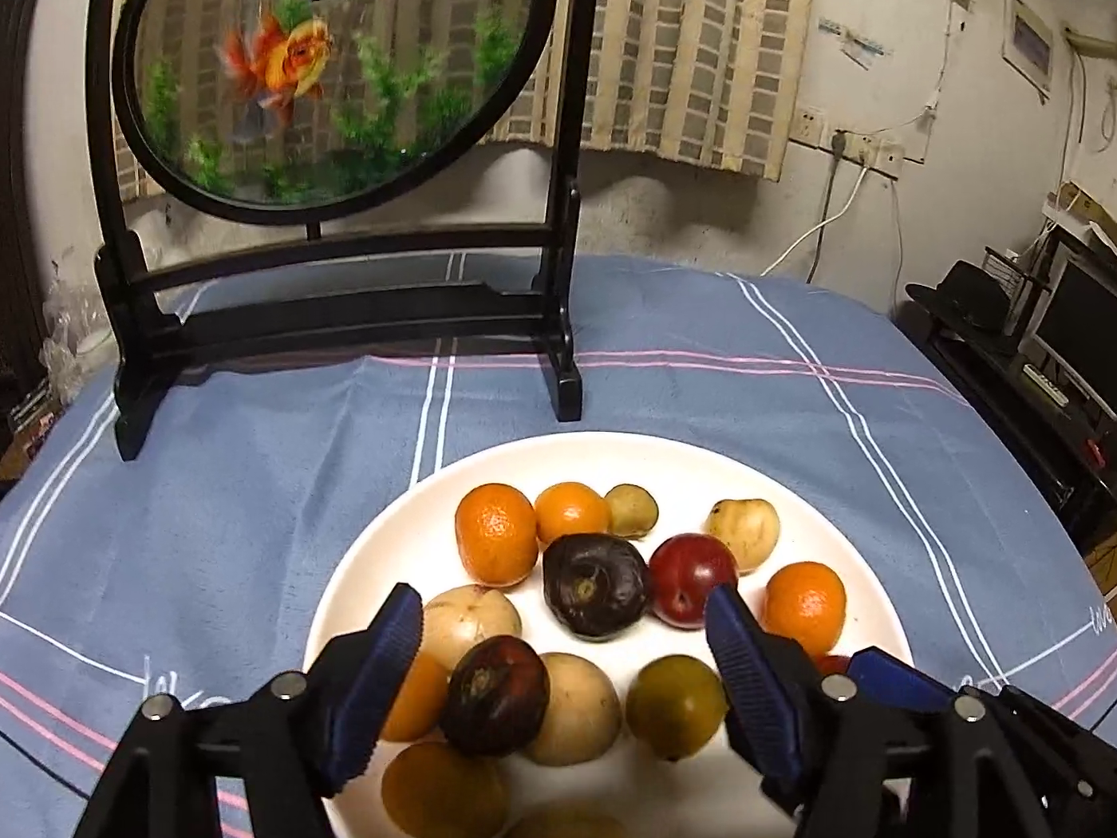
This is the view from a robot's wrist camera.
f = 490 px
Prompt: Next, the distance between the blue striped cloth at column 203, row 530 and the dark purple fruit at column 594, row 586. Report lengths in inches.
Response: 8.4 inches.

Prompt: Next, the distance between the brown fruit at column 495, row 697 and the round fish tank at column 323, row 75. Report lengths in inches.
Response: 13.3 inches.

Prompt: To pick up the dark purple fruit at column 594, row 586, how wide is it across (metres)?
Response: 0.043 metres.

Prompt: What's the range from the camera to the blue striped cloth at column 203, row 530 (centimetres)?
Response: 21.7 centimetres.

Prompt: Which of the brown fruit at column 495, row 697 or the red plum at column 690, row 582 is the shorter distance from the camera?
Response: The brown fruit.

